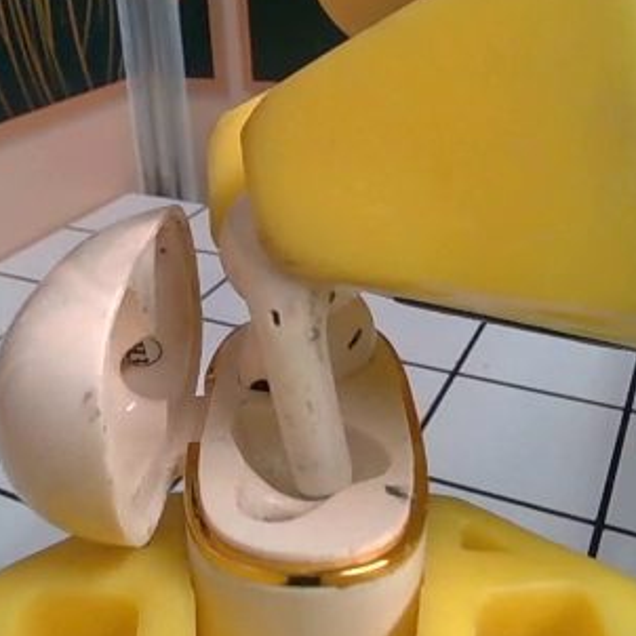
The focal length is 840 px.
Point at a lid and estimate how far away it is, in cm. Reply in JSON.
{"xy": [95, 407], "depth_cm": 6.6}
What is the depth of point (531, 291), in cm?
6.3
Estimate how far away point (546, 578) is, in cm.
7.0
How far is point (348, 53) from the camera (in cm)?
6.8
